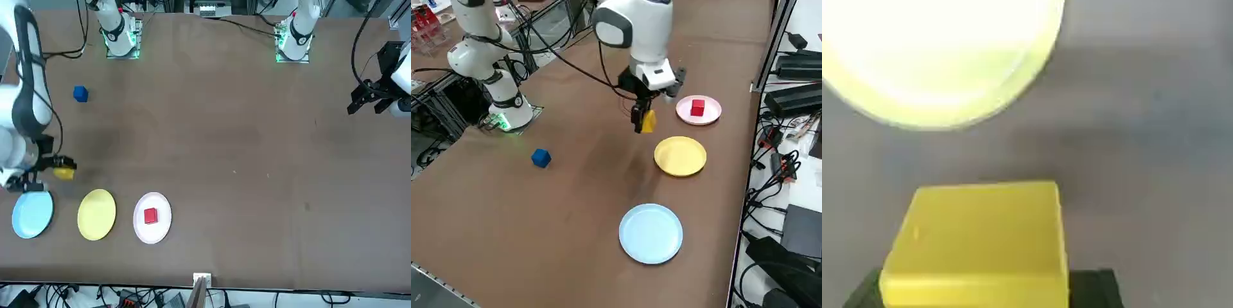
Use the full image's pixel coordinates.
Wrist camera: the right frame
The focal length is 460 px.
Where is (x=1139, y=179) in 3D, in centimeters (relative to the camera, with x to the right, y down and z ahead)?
(8.4, 1.9, 35.2)

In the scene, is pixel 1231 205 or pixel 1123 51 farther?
pixel 1231 205

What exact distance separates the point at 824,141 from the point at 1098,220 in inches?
8.55

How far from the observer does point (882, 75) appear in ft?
1.06

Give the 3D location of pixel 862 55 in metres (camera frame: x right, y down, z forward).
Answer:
(-0.115, -0.069, 0.320)

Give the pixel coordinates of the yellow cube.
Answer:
(982, 255)

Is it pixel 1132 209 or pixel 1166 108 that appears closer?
pixel 1166 108

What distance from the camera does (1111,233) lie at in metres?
0.36

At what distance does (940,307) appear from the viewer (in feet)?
0.38

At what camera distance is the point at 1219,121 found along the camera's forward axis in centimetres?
33.9

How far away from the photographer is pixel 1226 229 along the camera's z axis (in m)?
0.36

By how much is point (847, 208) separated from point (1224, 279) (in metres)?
0.30

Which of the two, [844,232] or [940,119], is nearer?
[940,119]

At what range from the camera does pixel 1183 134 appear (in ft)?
1.12

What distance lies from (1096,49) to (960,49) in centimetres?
9.6

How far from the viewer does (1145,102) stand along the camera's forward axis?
33.5 cm

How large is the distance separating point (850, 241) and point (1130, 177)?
0.23m

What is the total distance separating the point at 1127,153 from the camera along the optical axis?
1.135 ft
